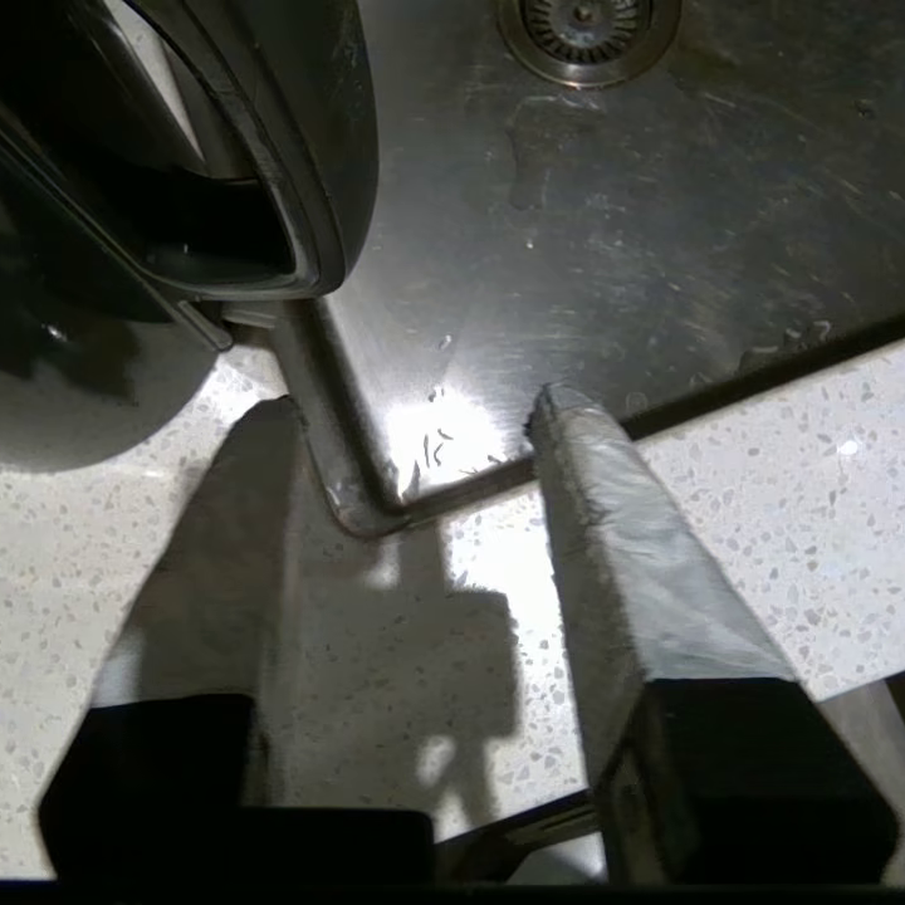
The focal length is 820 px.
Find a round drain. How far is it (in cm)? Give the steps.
Location: (586, 42)
Opposite edges: (507, 43), (669, 43)
Span in the image = 669 - 507 = 162 px
True span: about 10.6 cm
Distance = focal length * true span / span in the image = 820 * 10.6 / 162 = 53.7 cm
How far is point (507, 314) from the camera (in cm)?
53.1
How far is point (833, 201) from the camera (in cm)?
51.6
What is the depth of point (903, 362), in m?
0.275
